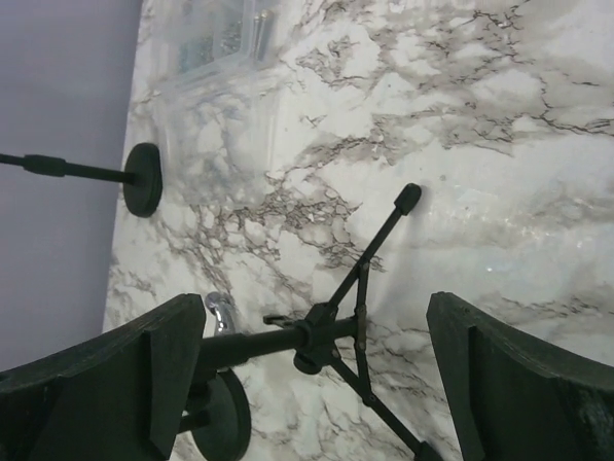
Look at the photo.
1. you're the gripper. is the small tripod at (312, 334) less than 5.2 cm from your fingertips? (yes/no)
No.
